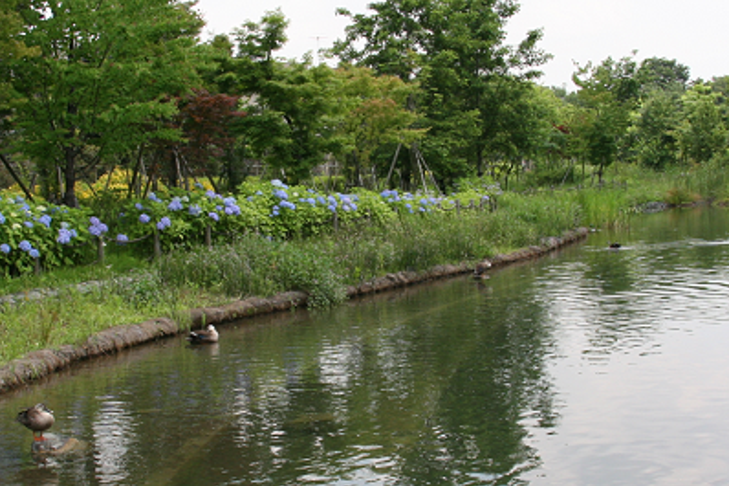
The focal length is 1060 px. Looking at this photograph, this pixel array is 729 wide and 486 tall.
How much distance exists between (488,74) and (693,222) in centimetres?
747

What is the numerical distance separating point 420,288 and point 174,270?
4.54m

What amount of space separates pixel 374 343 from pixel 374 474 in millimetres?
4927

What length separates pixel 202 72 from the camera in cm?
2129

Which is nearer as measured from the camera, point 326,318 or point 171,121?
point 326,318

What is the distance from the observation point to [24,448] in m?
7.46

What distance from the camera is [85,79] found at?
1594 cm

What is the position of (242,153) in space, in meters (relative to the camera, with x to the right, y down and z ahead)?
(-2.82, -2.07, 24.53)

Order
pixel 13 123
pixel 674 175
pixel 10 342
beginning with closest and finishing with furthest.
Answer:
pixel 10 342 < pixel 13 123 < pixel 674 175

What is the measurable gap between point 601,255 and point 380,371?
1303cm

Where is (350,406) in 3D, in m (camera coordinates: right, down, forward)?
(-0.11, 1.33, 8.62)

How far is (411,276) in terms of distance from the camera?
17.8 metres

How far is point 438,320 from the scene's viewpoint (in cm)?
1344

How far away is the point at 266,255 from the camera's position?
15.0 metres

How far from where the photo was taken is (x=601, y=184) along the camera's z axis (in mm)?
40102

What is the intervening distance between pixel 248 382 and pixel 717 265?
1216cm

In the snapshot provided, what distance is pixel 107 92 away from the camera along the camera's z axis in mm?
16217

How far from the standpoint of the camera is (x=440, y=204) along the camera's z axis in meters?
23.7

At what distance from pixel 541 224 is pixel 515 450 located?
1873 cm

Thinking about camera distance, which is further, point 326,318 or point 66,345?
point 326,318

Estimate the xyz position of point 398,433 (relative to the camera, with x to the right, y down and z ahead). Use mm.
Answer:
(246, 1387, 7710)

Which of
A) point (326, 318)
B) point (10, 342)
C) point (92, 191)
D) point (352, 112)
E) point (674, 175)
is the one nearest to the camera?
point (10, 342)

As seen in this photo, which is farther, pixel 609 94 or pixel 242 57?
pixel 609 94
